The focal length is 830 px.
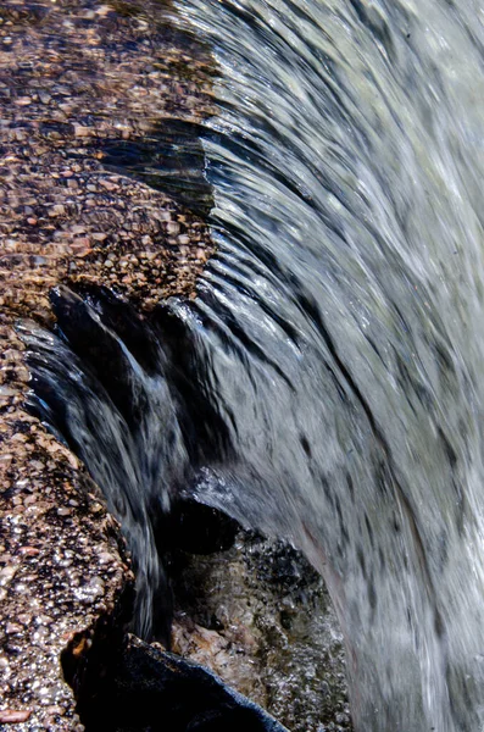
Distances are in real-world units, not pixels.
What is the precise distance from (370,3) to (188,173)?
1108mm

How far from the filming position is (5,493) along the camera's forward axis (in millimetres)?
1817

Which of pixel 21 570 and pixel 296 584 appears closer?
pixel 21 570

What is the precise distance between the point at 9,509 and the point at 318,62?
2435 millimetres

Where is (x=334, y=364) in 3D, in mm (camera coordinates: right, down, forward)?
(364, -7, 3256)

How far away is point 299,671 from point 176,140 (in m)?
2.11

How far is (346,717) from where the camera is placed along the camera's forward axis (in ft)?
9.58

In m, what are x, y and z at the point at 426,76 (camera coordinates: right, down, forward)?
(0.81, -1.27, 3.63)

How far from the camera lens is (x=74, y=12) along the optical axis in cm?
360

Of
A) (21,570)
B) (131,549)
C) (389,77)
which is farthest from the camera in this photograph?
(389,77)

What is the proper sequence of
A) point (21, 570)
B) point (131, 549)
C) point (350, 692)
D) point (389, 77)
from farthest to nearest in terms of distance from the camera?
point (389, 77) → point (350, 692) → point (131, 549) → point (21, 570)

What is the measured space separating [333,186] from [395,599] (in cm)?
165

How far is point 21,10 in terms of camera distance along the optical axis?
3543 mm

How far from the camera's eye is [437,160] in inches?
142

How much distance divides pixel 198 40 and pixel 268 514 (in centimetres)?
205

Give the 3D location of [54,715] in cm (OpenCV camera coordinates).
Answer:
(-32, 60, 143)

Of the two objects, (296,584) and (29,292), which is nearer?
(29,292)

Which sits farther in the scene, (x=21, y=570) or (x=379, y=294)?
(x=379, y=294)

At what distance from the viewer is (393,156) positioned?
11.3 feet

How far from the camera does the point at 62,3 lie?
11.9ft

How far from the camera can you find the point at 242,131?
11.2ft

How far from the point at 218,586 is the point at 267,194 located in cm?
155

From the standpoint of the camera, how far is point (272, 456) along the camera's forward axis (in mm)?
3271
